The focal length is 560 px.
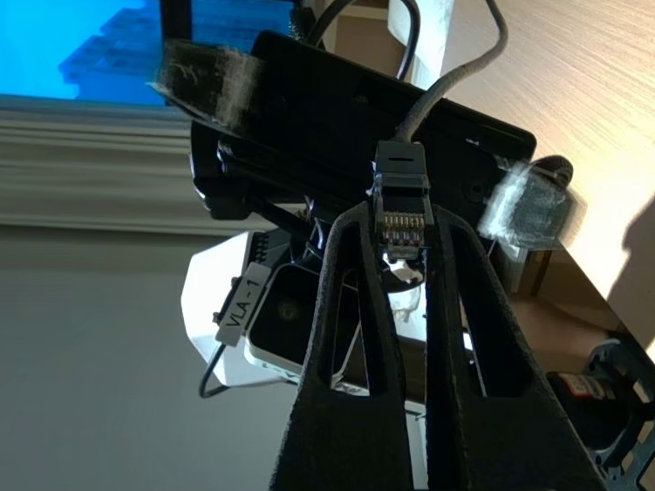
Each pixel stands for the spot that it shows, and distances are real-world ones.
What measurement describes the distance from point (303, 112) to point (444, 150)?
5.6 cm

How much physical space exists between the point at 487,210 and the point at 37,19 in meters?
2.812

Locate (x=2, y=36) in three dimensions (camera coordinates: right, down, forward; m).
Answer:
(-1.415, -0.913, 2.505)

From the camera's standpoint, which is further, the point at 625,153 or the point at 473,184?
the point at 625,153

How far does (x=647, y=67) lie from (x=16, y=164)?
9.086 ft

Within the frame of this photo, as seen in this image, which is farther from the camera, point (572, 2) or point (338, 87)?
point (572, 2)

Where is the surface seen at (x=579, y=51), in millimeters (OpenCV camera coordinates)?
(298, -229, 648)

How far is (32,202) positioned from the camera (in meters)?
2.749

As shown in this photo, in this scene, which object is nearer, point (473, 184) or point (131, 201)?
point (473, 184)

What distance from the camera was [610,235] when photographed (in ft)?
1.889

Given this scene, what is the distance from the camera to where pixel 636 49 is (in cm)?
54.0

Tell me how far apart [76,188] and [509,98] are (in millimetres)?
2413

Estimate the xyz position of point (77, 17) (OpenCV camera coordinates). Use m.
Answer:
(-1.089, -0.997, 2.494)

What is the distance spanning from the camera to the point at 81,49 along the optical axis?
8.409ft

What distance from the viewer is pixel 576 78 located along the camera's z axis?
0.651 m

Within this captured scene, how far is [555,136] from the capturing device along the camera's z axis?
27.58 inches

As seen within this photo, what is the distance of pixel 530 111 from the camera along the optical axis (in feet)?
2.526

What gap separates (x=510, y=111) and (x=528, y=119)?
0.067 m

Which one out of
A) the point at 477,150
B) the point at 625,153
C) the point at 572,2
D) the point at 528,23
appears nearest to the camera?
the point at 477,150

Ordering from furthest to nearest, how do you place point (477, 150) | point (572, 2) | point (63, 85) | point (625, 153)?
point (63, 85) > point (572, 2) > point (625, 153) > point (477, 150)

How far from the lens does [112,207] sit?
9.201 feet

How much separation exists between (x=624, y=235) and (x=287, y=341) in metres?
0.444

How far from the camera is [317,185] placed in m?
0.225
